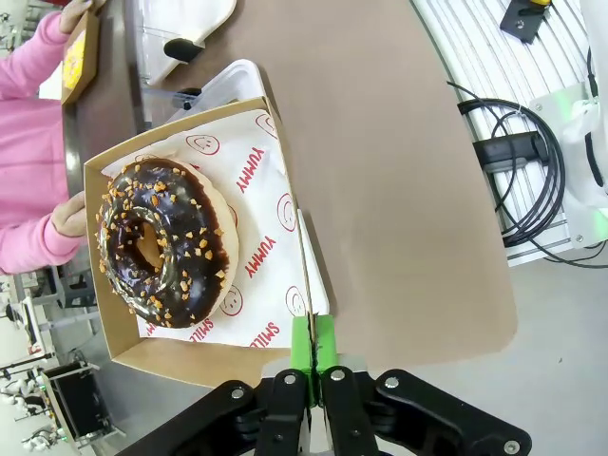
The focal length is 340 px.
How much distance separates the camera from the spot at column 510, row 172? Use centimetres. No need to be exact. Approximately 46 cm
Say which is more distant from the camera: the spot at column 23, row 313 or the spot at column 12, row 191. The spot at column 23, row 313
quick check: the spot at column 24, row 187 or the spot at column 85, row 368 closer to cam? The spot at column 24, row 187
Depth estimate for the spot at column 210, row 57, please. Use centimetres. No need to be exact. Approximately 60 cm
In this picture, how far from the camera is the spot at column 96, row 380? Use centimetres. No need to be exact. Approximately 380 cm
